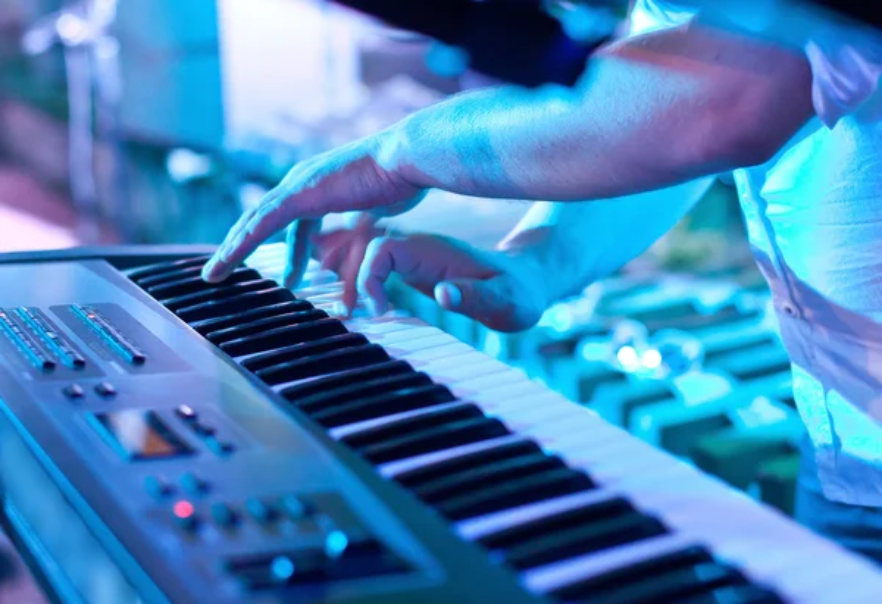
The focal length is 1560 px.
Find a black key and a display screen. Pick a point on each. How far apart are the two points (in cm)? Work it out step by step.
Black key: at (584, 540), depth ≈ 77.7 cm
Display screen: at (140, 435), depth ≈ 85.7 cm
Gap across the image ≈ 24.1 cm
Depth gap = 85.7 - 77.7 = 8.0 cm
Distance = sqrt(gap across the image^2 + depth gap^2) = sqrt(24.1^2 + 8.0^2) = 25.4 cm
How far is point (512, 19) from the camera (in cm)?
65.0
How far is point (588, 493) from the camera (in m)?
0.820
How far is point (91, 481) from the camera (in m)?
0.813
